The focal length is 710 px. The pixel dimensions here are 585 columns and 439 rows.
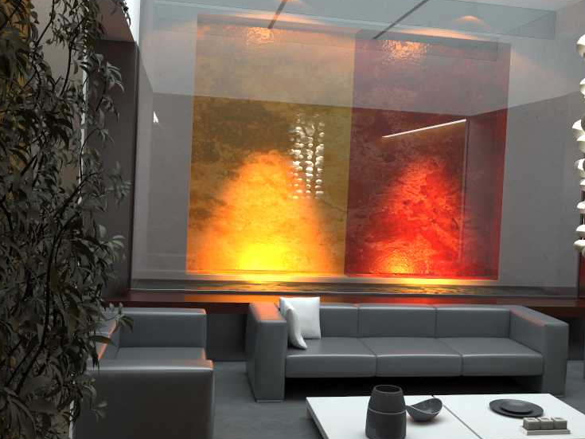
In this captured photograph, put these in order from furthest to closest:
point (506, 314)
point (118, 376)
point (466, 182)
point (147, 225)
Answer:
point (466, 182)
point (147, 225)
point (506, 314)
point (118, 376)

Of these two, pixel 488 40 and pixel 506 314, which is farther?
pixel 488 40

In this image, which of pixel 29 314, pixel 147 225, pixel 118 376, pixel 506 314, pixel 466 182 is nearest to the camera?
pixel 29 314

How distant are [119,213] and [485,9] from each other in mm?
4458

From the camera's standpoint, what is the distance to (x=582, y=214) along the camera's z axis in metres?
7.92

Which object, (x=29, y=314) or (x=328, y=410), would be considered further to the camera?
(x=328, y=410)

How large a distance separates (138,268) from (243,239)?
1082 millimetres

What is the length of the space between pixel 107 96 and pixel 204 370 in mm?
1695

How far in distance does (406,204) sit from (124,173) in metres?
2.96

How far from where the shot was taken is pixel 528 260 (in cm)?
787

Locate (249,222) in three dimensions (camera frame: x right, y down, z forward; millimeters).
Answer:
(-443, 32, 7374)

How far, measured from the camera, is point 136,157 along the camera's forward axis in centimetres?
716

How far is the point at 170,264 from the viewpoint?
23.9 feet

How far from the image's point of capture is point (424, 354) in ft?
19.3

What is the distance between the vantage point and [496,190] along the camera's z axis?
25.5 feet

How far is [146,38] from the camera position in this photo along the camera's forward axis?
280 inches

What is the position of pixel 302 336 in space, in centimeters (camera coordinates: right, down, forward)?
(9, 103, 625)

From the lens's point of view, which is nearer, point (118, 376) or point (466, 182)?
point (118, 376)

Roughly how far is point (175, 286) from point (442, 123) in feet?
10.9

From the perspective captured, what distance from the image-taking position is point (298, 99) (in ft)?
24.2

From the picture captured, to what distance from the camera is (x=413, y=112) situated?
757 cm

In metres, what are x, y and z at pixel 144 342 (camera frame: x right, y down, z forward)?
(-1.19, 0.99, 5.82)

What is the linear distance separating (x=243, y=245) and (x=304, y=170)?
102 centimetres
